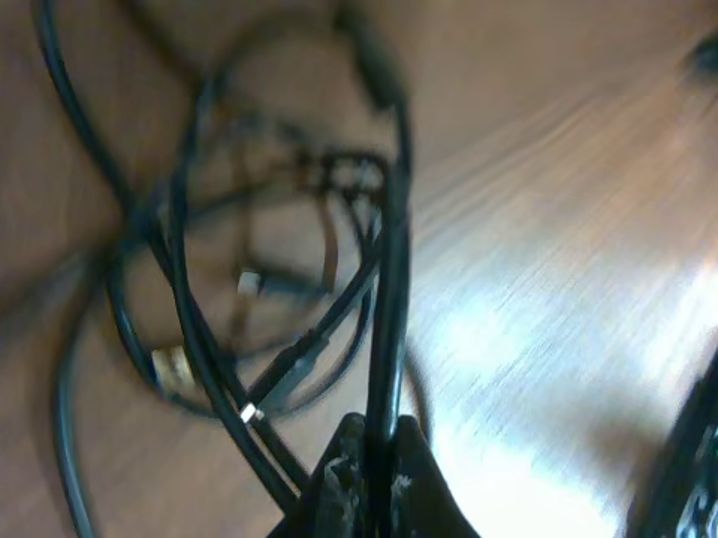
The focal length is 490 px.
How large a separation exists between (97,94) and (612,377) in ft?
1.306

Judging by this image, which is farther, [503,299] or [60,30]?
[503,299]

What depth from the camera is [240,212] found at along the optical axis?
9.10 inches

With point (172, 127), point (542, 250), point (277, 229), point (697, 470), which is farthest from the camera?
point (697, 470)

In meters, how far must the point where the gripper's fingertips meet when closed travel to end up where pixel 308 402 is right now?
0.151

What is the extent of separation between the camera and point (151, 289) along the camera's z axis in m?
0.208

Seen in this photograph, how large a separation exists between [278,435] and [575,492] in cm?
24.5

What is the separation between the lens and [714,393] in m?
0.463

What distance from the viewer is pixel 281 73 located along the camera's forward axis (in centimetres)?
25.0

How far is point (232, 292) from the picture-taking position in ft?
0.741

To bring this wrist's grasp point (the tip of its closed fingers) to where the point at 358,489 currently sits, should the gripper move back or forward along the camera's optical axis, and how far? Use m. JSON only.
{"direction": "back", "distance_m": 0.029}

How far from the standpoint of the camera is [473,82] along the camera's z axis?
32.6cm

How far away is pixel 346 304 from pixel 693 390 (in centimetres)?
41.8

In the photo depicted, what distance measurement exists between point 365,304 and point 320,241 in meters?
0.040

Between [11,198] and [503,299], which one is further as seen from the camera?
[503,299]

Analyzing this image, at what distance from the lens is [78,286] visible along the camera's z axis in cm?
19.4

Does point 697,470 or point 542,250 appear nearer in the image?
point 542,250

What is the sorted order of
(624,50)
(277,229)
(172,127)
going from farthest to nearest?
(624,50) → (277,229) → (172,127)

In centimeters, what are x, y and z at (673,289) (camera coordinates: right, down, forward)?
(31.0, 2.0, 45.8)

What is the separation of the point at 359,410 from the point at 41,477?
13.7 centimetres

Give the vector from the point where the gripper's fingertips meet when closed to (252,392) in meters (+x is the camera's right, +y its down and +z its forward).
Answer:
(-0.054, 0.023, 0.131)

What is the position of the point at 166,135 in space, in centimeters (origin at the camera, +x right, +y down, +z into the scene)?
(-8.4, -5.9, 21.7)

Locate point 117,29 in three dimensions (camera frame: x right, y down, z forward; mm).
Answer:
(-102, -102, 210)

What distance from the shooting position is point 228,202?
229 mm

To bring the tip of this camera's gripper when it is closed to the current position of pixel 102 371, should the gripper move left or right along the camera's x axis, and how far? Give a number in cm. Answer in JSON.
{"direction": "left", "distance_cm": 10.5}

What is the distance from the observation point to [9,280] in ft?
0.599

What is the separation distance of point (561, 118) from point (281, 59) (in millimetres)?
238
